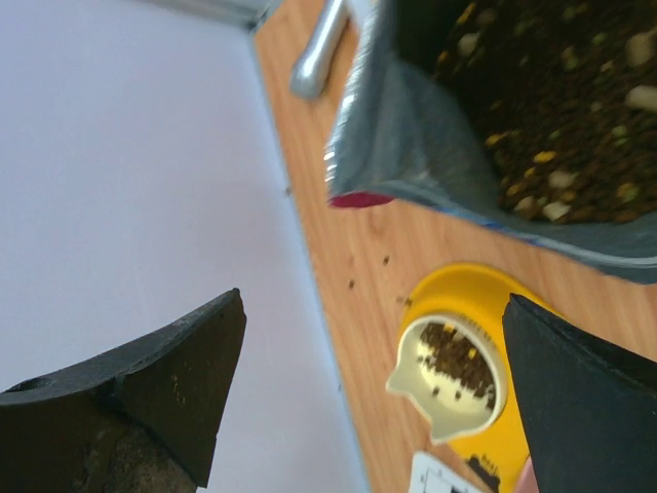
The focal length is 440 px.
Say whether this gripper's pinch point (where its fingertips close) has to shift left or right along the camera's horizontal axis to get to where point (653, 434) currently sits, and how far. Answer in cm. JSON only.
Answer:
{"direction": "right", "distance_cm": 3.6}

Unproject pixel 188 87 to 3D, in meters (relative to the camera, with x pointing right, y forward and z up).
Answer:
(-0.203, 0.678, 0.233)

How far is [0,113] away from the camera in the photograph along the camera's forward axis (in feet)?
1.75

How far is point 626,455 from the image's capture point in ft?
0.23

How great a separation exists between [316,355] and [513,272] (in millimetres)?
351

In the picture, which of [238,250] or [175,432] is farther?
[238,250]

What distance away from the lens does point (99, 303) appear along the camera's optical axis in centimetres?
53.5

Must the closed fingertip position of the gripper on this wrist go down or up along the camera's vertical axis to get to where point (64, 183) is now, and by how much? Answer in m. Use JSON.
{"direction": "up", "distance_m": 0.092}

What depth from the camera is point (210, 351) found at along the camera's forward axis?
12.0 centimetres

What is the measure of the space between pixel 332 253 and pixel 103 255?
0.29 m

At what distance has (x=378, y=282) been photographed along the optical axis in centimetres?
58.1

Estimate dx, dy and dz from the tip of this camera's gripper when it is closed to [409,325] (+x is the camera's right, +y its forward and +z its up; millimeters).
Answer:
(73, 327, -67)

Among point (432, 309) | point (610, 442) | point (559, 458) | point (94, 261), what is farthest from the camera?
point (94, 261)

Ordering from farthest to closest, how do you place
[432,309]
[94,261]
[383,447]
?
[383,447], [94,261], [432,309]

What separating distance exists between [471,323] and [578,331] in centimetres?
33.6

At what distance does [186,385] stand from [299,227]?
602 millimetres

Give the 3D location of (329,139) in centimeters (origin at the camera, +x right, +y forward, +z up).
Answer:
(0.3, 62.6, 15.0)

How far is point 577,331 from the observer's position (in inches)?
4.05

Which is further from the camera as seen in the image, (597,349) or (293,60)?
(293,60)

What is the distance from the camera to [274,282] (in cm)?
67.5

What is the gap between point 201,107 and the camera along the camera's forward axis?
681 millimetres

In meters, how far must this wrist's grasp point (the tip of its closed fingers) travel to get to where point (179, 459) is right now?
0.07

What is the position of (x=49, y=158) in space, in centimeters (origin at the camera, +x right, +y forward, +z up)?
(-31.9, 54.8, 10.1)

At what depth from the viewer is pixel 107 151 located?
0.59 meters

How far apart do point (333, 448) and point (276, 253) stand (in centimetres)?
30.3

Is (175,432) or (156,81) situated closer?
(175,432)

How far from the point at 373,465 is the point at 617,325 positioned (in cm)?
41.0
